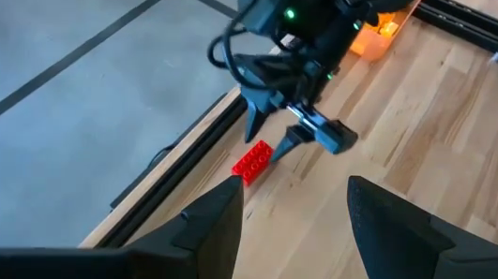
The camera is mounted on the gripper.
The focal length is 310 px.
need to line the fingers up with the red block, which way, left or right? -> Left
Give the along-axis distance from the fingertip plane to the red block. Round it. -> 0.29 metres
